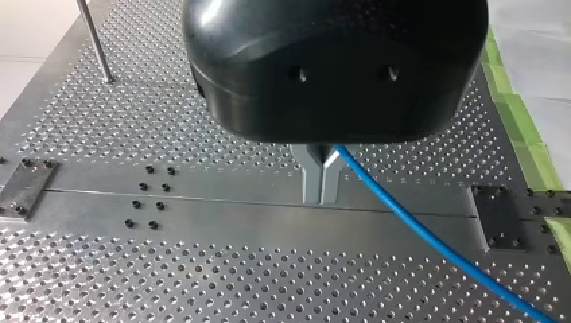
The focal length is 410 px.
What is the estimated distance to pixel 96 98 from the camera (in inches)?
26.36

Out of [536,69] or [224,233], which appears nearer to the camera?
[224,233]

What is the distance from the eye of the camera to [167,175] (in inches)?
22.44

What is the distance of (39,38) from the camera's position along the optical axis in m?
1.691

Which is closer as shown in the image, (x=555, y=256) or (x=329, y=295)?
(x=329, y=295)

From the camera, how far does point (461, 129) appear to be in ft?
2.125

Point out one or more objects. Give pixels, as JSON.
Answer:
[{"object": "blue cable", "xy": [430, 236]}]

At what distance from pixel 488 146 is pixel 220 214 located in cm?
41.5

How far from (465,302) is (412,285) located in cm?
5.9

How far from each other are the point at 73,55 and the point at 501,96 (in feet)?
2.494

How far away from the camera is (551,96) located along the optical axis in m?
0.710

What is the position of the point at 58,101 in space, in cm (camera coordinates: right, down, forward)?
(-37.4, -11.8, 66.3)

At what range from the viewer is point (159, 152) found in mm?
597

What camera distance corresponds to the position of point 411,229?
524mm

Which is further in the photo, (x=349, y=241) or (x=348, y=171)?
(x=348, y=171)

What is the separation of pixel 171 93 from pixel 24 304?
1.239 ft

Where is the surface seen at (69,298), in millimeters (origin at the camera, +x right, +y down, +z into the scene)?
(-243, 137, 453)

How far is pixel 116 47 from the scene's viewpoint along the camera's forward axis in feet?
2.512
